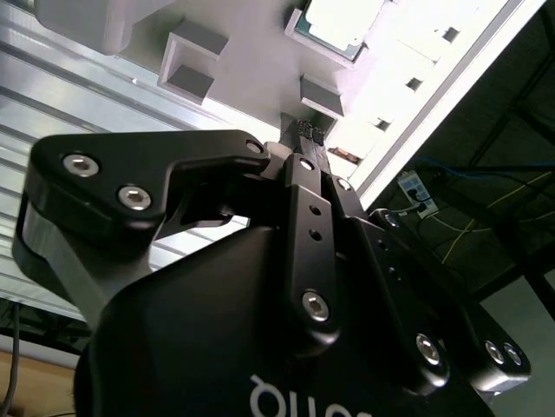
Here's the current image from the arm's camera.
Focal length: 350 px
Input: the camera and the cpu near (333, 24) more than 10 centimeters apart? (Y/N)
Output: Y
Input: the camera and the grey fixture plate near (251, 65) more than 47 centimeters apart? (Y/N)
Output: N
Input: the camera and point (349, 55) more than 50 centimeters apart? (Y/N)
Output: N
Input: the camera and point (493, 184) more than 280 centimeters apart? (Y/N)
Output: N
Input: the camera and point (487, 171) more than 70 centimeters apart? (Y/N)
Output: Y
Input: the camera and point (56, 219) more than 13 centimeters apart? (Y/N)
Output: N
